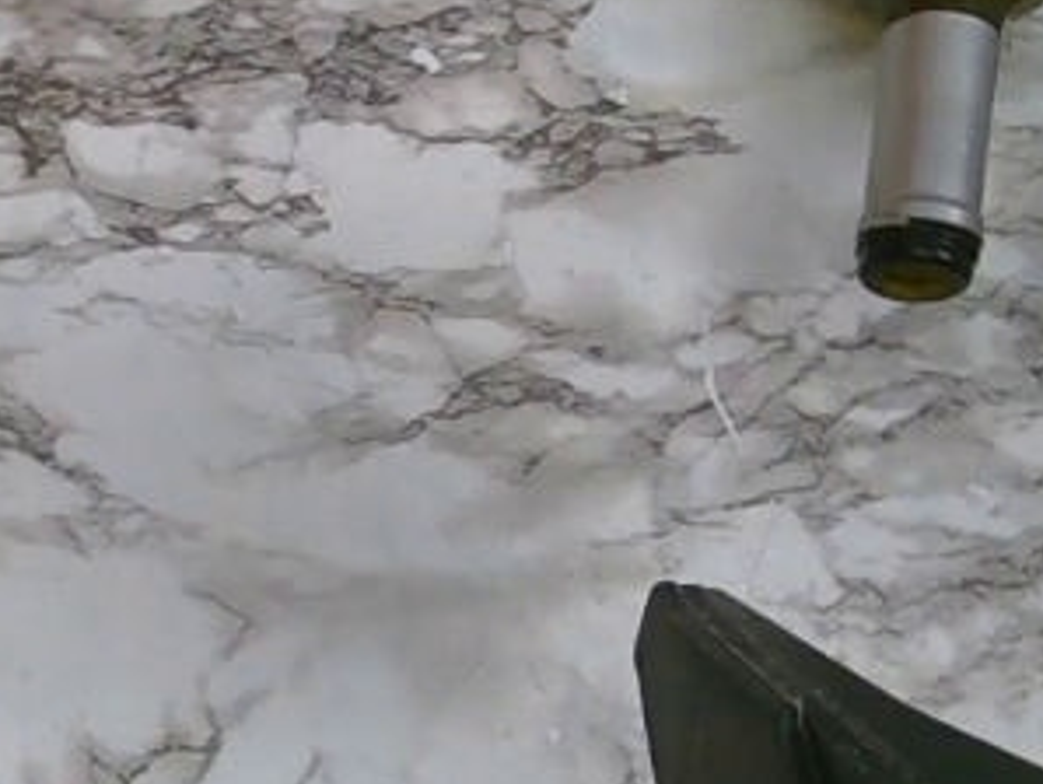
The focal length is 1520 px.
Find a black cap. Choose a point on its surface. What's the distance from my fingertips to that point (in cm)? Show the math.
Where the fingertips would meet: at (233, 620), depth ≈ 14.9 cm
Black cap: at (918, 253), depth ≈ 36.1 cm
Ahead = object depth - fingertip depth = 36.1 - 14.9 = 21.2 cm
Right of the fingertips ≈ 15.3 cm
Down from the fingertips ≈ -6.0 cm
Distance = √(ahead² + right² + down²) = √(21.2² + 15.3² + (-6.0)²) = 26.8 cm
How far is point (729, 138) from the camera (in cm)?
42.1
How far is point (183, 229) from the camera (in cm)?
37.7
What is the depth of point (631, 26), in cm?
42.3
